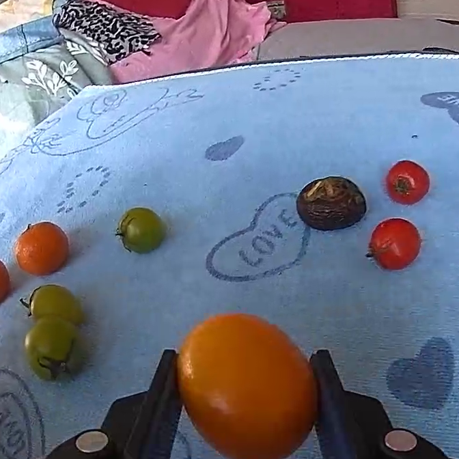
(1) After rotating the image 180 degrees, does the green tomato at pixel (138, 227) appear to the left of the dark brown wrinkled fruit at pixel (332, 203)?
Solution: No
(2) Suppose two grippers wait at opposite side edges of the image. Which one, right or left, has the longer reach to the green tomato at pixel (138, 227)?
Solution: Right
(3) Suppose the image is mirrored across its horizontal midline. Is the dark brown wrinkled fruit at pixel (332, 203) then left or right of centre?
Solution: Right
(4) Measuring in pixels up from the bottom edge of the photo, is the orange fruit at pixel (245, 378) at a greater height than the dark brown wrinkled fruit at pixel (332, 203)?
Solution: No
